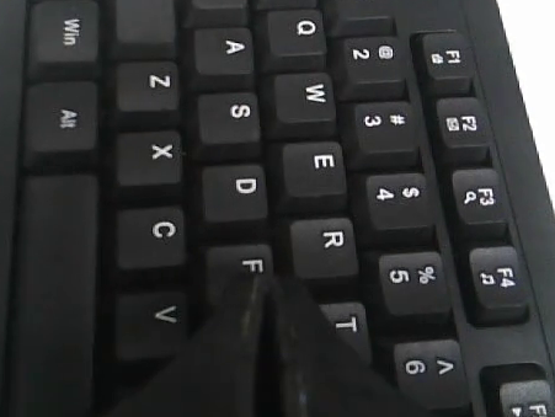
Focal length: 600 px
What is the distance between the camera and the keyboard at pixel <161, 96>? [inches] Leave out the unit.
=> 5.7
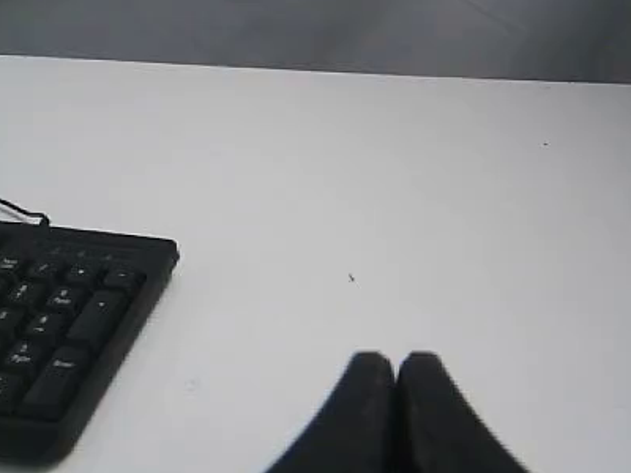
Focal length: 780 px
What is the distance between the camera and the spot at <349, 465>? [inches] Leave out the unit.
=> 3.2
